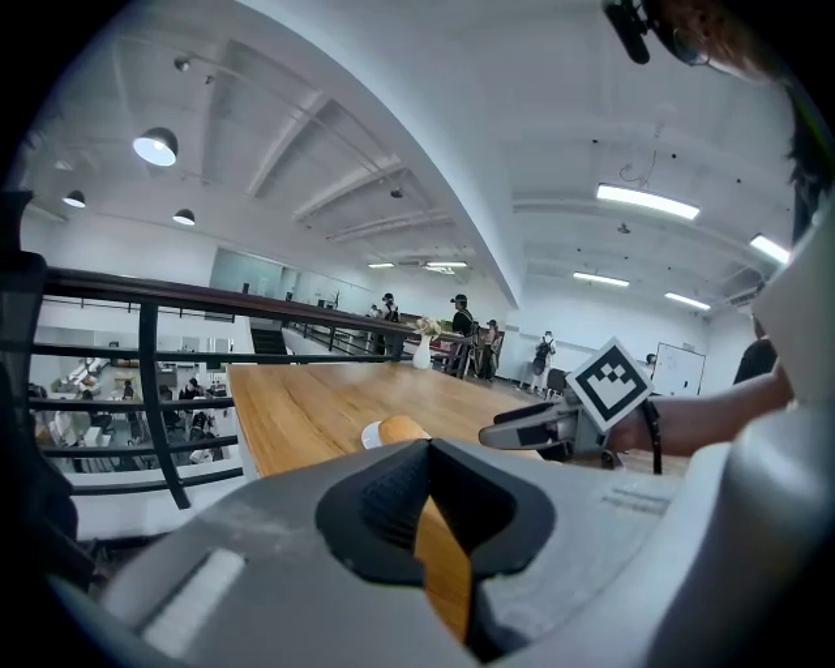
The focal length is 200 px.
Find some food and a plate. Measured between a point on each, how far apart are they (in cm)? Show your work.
Food: at (398, 428), depth ≈ 34.1 cm
Plate: at (369, 437), depth ≈ 36.3 cm
Gap in the image plane ≈ 7.0 cm
Depth gap = 36.3 − 34.1 = 2.2 cm
Distance = √(gap in the image plane² + depth gap²) = √(7.0² + 2.2²) = 7.3 cm
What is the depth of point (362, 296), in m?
5.886
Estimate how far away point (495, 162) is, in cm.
194.1
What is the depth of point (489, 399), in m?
0.822
